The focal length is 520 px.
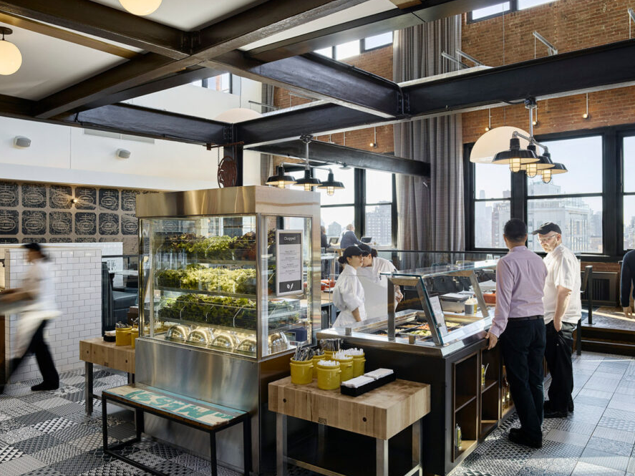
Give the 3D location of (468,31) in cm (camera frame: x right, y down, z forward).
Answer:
(313, -429, 1104)

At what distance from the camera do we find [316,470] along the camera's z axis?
3.25 m

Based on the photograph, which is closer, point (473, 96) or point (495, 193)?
point (473, 96)

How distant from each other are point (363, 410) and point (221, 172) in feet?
14.6

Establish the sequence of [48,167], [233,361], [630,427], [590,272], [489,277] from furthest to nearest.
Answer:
[48,167] → [590,272] → [489,277] → [630,427] → [233,361]

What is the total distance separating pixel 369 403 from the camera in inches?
116

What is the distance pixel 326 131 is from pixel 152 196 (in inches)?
98.4

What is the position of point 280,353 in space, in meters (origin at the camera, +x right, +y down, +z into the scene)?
(-0.26, 0.83, 3.68)

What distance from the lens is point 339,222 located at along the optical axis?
1354 centimetres

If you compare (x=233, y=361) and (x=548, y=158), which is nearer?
(x=233, y=361)

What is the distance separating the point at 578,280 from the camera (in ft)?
16.1

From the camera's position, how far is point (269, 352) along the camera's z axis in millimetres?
3588

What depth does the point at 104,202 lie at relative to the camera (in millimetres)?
11452

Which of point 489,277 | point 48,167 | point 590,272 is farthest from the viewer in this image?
point 48,167

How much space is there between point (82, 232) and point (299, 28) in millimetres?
8944

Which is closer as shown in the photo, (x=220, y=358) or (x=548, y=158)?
(x=220, y=358)

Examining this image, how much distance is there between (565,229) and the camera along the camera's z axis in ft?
33.2

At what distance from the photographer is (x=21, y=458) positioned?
12.0 ft

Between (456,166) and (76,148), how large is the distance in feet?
25.6

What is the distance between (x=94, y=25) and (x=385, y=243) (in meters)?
10.2

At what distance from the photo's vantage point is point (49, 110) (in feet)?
16.8

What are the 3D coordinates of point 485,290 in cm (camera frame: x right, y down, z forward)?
(165, 52, 516)

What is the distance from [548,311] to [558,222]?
597 centimetres
